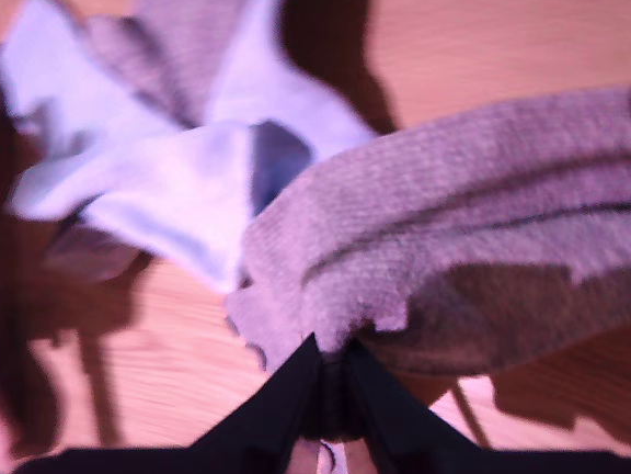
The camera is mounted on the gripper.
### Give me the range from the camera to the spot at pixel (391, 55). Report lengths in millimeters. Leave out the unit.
194

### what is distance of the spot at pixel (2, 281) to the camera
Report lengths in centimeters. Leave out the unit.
30.6

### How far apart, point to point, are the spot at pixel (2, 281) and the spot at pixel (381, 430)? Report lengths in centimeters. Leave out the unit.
30.1

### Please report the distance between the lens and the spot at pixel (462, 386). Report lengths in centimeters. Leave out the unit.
17.6

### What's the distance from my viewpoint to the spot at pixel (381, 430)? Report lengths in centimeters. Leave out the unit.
8.2

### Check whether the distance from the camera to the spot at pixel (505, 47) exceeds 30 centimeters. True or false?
false

